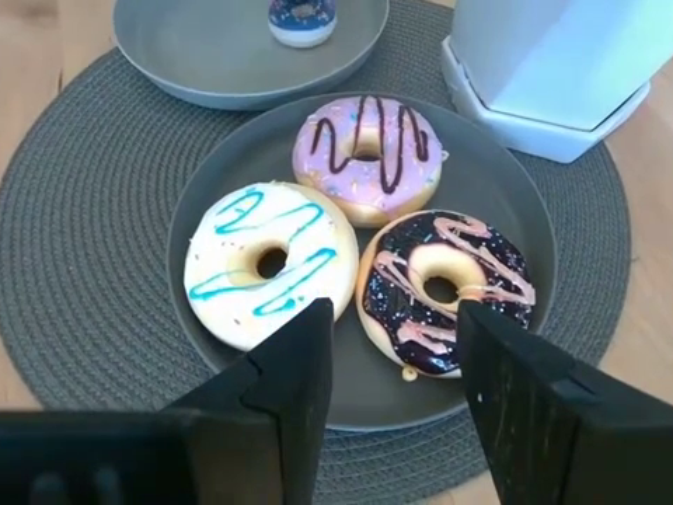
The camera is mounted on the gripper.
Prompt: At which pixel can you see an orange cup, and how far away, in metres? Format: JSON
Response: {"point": null, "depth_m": null}

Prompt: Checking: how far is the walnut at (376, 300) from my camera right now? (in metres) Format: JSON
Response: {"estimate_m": null}

